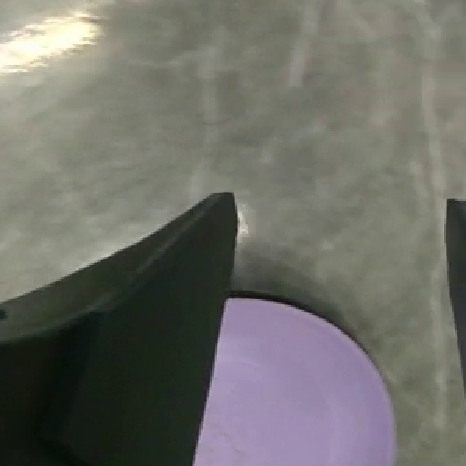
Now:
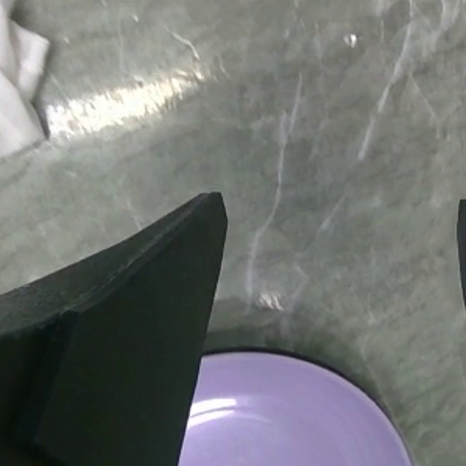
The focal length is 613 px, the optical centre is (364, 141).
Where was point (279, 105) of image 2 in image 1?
[197, 38]
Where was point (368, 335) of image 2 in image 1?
[323, 261]
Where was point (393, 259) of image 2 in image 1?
[340, 183]
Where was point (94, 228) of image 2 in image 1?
[15, 195]
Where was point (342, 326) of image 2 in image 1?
[296, 256]
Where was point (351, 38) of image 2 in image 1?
out of view
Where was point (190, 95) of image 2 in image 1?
[97, 39]
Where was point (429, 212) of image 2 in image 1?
[372, 132]
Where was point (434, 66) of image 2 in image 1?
out of view
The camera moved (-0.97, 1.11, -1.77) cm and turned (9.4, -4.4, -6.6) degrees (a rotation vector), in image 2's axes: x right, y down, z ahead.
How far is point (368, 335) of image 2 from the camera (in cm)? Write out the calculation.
Match in image 1: (323, 261)
Lens distortion: small
Without the rotation = (323, 261) rotated by (-9.4, 4.4, 6.6) degrees = (349, 366)
Disparity in y = 366 - 335 = 31 px
Pixels from centre = 366 - 141 = 225 px
Depth = (focal length * move down - pixels from centre * move ahead) / disparity = (613 * 1.11 - 225 * (-1.77)) / 31 = (680.43 - (-398.25)) / 31 = 1078.68 / 31 = 34.8 cm
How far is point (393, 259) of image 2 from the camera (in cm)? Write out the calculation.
Match in image 1: (340, 183)
Lens distortion: small
Without the rotation = (340, 183) rotated by (-9.4, 4.4, 6.6) degrees = (376, 286)
Disparity in y = 286 - 259 = 27 px
Pixels from centre = 286 - 141 = 145 px
Depth = (focal length * move down - pixels from centre * move ahead) / disparity = (613 * 1.11 - 145 * (-1.77)) / 27 = (680.43 - (-256.65)) / 27 = 937.08 / 27 = 34.7 cm
